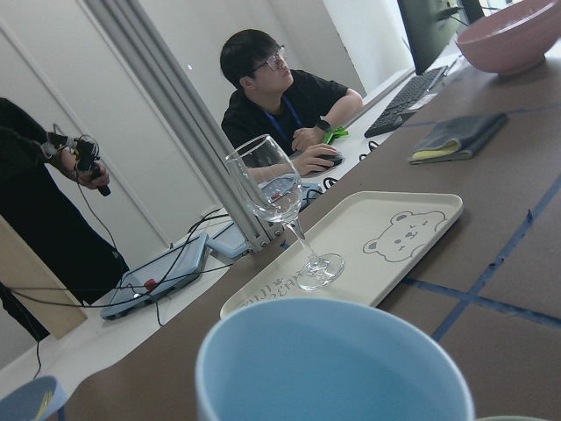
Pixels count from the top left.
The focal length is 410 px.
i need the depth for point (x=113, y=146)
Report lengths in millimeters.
~2377 millimeters

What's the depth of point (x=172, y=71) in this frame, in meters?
~0.604 meters

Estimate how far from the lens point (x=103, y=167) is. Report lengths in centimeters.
~132.0 centimeters

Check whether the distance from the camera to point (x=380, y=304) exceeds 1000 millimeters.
no

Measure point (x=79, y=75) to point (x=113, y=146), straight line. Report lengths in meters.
~0.416 meters

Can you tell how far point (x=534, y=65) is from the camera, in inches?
~30.6 inches

